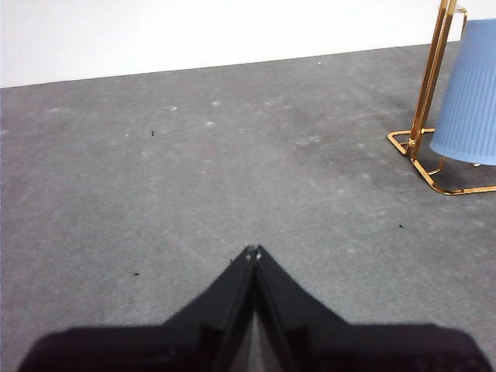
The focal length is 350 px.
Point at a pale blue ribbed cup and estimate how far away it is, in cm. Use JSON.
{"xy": [463, 137], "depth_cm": 29.0}
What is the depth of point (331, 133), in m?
0.446
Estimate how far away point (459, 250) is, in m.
0.276
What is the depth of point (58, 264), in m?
0.283
